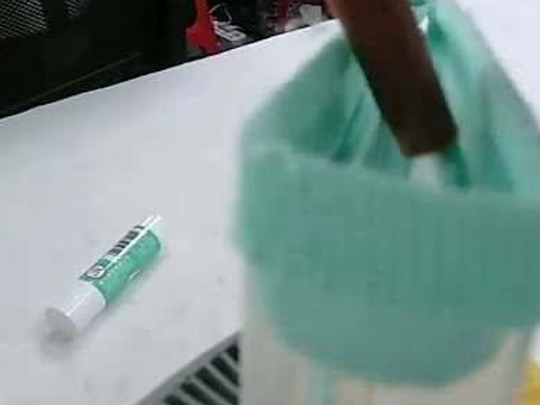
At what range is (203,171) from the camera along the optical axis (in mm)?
430

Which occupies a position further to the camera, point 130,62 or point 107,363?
point 130,62

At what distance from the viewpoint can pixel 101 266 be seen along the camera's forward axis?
0.343 metres

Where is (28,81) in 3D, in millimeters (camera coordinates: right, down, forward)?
(-237, -119, 654)

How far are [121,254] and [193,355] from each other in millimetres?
72

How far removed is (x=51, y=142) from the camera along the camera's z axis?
0.464 meters

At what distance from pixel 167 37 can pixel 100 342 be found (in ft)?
1.592

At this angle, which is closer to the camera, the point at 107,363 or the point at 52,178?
the point at 107,363

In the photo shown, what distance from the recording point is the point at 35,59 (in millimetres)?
643

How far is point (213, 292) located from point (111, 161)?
14.5cm

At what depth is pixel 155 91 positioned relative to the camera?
0.515 m

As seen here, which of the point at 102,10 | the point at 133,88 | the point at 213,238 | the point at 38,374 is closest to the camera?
the point at 38,374

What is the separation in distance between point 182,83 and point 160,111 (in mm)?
43

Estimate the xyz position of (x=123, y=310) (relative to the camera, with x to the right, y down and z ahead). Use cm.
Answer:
(-7.6, 5.6, 33.9)

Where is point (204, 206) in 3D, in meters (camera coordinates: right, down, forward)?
(-0.040, 0.003, 0.402)

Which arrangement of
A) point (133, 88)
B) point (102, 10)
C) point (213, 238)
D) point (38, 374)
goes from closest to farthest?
point (38, 374)
point (213, 238)
point (133, 88)
point (102, 10)

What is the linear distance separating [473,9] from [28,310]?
1.642 ft

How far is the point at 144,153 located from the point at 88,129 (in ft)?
0.177

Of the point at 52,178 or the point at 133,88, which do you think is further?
the point at 133,88

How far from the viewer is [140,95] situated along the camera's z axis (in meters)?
0.510

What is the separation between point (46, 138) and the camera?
1.538ft

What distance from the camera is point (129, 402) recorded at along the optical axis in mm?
297

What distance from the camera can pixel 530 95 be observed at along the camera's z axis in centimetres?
48.9
